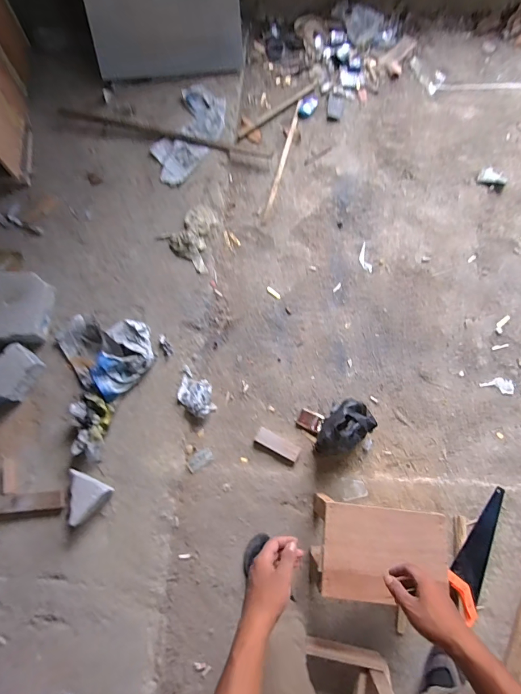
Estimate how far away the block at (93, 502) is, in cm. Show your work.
Endpoints: (73, 469), (73, 528)
Actual span ≈ 18.0 cm
Span in pixels = 528 - 469 = 59 px
Focal length ≈ 360 px
Distance from the camera = focal length · actual span / span in pixels = 360 · 18.0 / 59 = 109.8 cm
